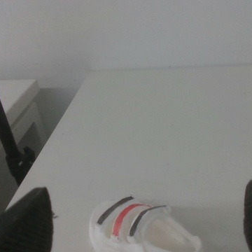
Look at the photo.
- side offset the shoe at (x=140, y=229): Left 4 mm.
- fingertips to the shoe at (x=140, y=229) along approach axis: 101 mm.
